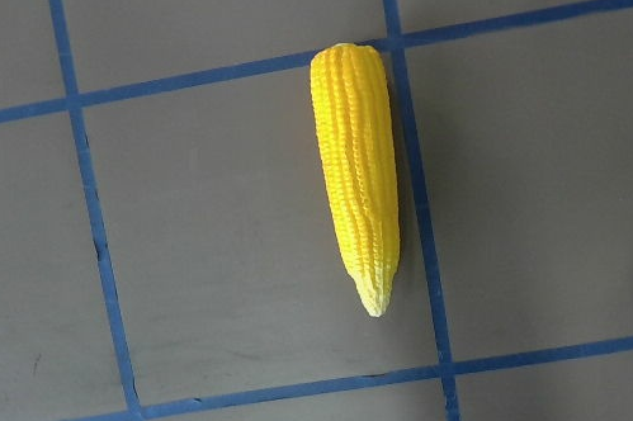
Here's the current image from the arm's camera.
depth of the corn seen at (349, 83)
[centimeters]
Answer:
about 37.6 cm
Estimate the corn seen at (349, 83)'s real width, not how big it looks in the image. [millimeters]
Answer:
about 46 mm
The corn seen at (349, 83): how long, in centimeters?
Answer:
about 18.2 cm
